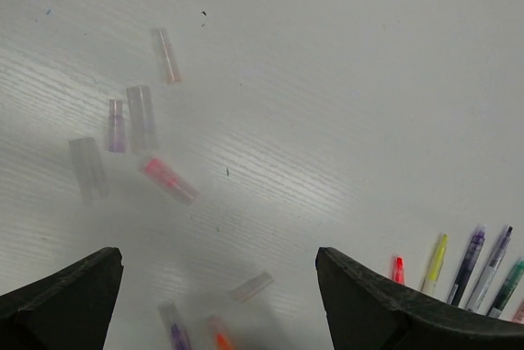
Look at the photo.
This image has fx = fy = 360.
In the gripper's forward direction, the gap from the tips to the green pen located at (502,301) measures 8 centimetres.
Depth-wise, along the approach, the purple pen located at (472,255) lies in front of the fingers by 11 centimetres.
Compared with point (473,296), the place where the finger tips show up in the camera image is higher.
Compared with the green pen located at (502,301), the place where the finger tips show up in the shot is higher.
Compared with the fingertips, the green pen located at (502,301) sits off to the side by 29 centimetres to the right.
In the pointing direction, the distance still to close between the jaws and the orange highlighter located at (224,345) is 2 centimetres.
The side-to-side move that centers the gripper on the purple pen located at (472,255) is 24 centimetres to the right.
